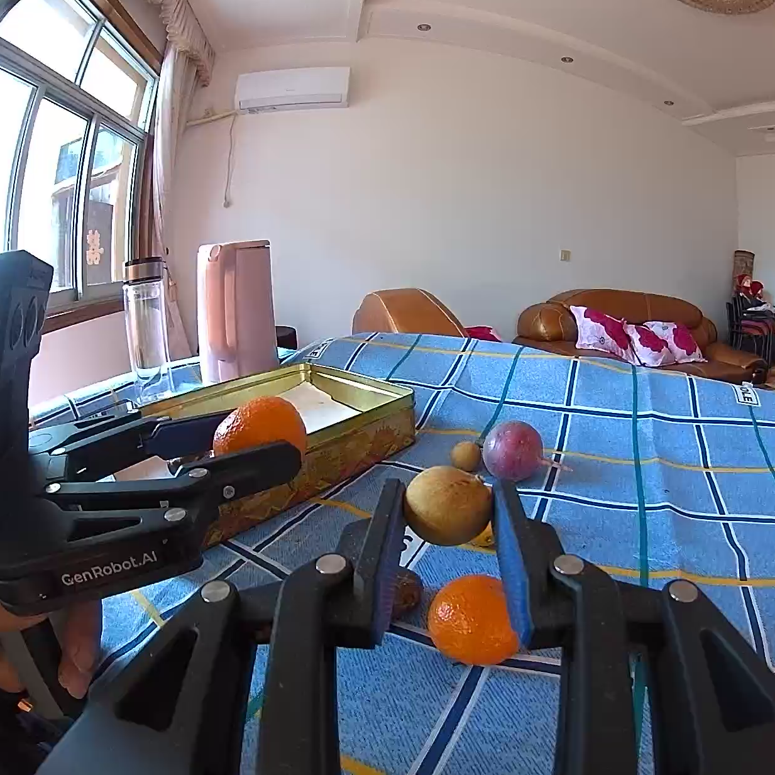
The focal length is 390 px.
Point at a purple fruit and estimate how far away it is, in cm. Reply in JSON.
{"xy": [511, 450], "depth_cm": 29.6}
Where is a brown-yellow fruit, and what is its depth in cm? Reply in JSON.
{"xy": [449, 503], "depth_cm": 10.6}
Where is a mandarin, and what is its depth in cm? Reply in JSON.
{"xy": [268, 418], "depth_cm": 15.7}
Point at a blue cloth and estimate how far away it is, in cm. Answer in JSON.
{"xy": [686, 481], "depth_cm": 29.2}
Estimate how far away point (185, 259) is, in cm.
211.2
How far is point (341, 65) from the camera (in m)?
1.884
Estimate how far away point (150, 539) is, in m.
0.078
